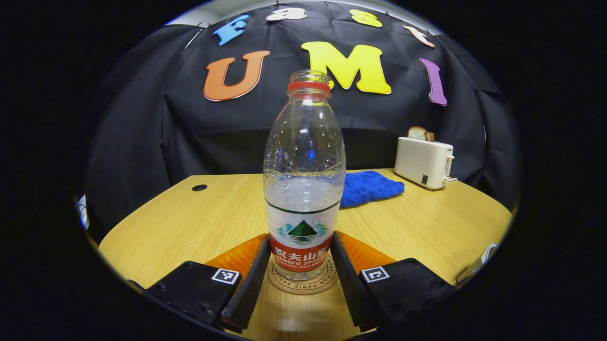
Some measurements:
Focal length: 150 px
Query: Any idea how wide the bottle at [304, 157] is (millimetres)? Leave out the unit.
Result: 55
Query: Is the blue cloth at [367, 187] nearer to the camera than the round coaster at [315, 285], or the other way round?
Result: round coaster
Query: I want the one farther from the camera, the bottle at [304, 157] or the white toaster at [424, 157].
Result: white toaster
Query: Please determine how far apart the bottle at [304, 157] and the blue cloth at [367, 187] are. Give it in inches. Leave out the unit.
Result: 11.1
